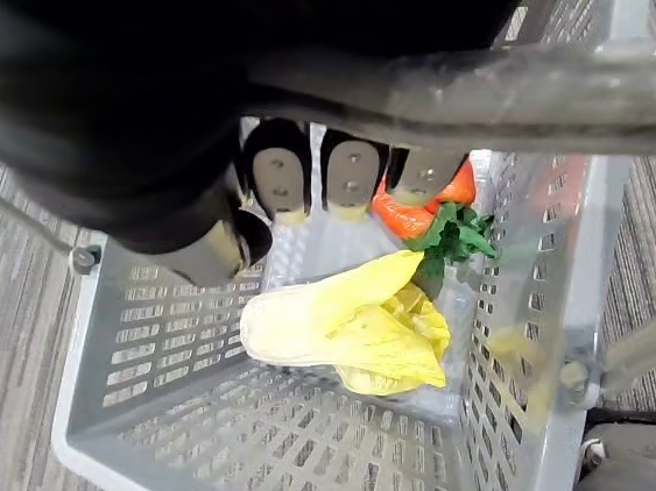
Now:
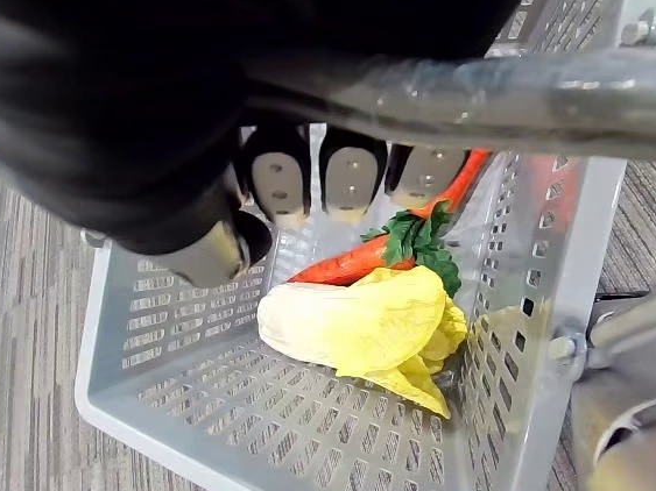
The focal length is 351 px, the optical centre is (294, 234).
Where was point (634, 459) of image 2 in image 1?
out of view
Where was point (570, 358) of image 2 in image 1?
moved
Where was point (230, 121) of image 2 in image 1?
on the gripper
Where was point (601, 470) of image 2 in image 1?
out of view
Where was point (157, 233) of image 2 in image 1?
on the gripper
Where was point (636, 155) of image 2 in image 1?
on the gripper
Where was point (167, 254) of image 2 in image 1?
on the gripper
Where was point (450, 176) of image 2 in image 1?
on the gripper
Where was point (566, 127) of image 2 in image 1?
on the gripper
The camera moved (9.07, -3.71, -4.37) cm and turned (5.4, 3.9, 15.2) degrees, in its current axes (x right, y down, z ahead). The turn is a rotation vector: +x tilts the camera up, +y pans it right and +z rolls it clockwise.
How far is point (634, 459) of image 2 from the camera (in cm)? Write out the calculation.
Match in image 1: out of view, so can't triangulate
Estimated depth ~ 8.9 cm
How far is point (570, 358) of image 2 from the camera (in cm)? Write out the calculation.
Match in image 1: it moved, so can't triangulate
Estimated depth ~ 11.9 cm
